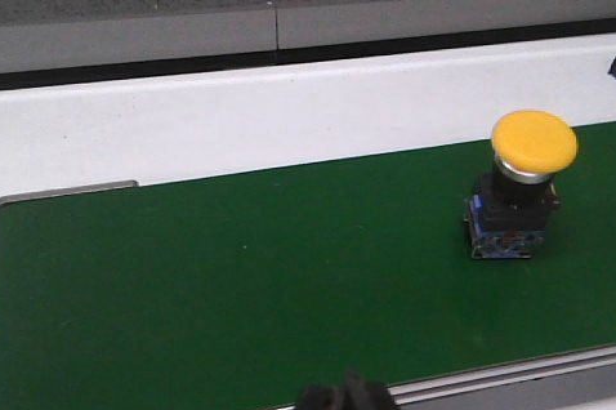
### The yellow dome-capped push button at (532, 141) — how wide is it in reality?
Approximately 3.7 cm.

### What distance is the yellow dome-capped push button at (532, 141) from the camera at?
Approximately 28.3 cm.

